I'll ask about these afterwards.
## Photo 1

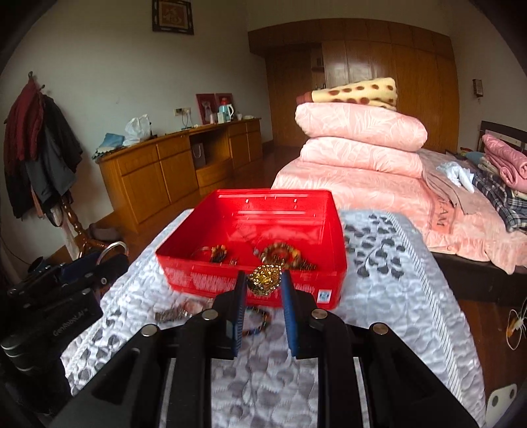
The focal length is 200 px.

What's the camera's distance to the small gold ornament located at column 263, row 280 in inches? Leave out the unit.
5.0
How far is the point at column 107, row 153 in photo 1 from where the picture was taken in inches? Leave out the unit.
44.3
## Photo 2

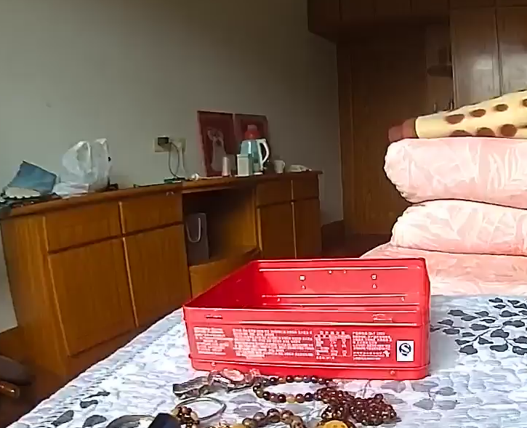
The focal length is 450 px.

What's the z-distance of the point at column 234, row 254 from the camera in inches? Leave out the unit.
98.2
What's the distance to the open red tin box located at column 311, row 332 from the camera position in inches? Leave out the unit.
15.6
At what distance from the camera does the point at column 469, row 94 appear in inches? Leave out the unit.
129.7
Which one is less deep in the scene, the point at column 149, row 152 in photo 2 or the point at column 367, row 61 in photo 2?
point at column 149, row 152 in photo 2
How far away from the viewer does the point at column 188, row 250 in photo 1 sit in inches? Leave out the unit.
13.0
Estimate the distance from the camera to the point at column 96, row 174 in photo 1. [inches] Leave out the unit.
52.2
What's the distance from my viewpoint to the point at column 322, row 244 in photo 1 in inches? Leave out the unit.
13.7
